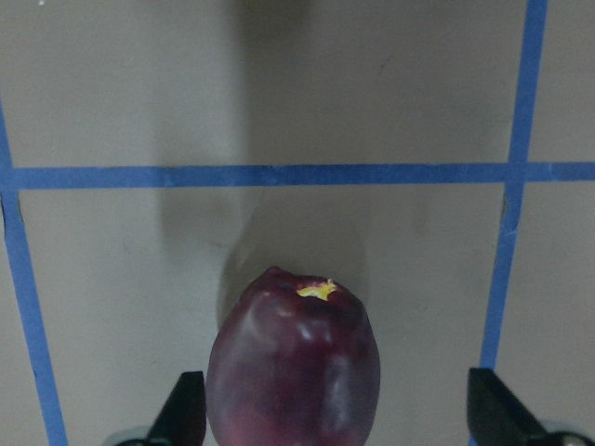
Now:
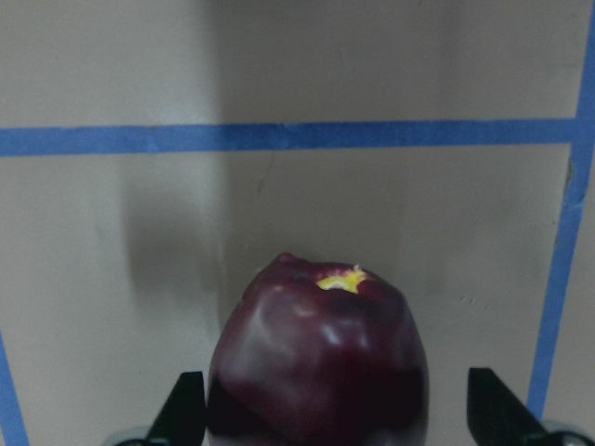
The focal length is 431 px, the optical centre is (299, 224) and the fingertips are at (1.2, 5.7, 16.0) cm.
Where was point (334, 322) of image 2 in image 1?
[307, 322]
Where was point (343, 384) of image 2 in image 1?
[312, 370]
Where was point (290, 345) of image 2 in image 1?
[273, 337]
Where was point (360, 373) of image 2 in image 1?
[325, 362]
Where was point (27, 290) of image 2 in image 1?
[67, 293]
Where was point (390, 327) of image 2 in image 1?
[350, 328]
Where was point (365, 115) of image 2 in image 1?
[337, 160]
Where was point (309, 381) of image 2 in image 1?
[286, 367]
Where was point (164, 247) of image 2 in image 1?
[176, 259]
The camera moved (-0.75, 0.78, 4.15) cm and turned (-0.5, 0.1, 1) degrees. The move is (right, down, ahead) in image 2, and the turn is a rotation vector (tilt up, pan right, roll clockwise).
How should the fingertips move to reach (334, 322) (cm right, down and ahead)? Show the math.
In image 1: (307, 322)
Lens distortion: small
Corrected for the turn = (307, 322) rotated by (0.5, -0.1, -1) degrees = (308, 318)
Disparity in x = 308 - 334 = -26 px
Pixels from centre = 308 - 299 = 9 px
Depth = (focal length * move right - pixels from centre * move ahead) / disparity = (431 * (-0.75) - 9 * 4.15) / (-26) = (-323.25 - 37.35) / (-26) = -360.6 / (-26) = 13.9 cm
Right of the camera = (x - centre x) * depth / focal length = (334 - 299) * 13.9 / 431 = 1.1 cm
Down from the camera = (y - centre y) * depth / focal length = (322 - 224) * 13.9 / 431 = 3.2 cm
From the fingertips = (right, down, depth) - fingertips = (1.1, 3.2, 13.9) - (1.2, 5.7, 16.0) = (-0.1, -2.5, -2.1) cm
If I closed now, would that point be between the fingertips? no
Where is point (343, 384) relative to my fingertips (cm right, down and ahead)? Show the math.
In image 1: (312, 370)
Lens distortion: small
Corrected for the turn = (312, 370) rotated by (0.5, -0.1, -1) degrees = (314, 366)
Disparity in x = 314 - 343 = -29 px
Pixels from centre = 314 - 299 = 15 px
Depth = (focal length * move right - pixels from centre * move ahead) / disparity = (431 * (-0.75) - 15 * 4.15) / (-29) = (-323.25 - 62.25) / (-29) = -385.5 / (-29) = 13.3 cm
Right of the camera = (x - centre x) * depth / focal length = (343 - 299) * 13.3 / 431 = 1.4 cm
Down from the camera = (y - centre y) * depth / focal length = (384 - 224) * 13.3 / 431 = 4.9 cm
From the fingertips = (right, down, depth) - fingertips = (1.4, 4.9, 13.3) - (1.2, 5.7, 16.0) = (0.2, -0.8, -2.7) cm
If I closed now, would that point be between the fingertips? maybe
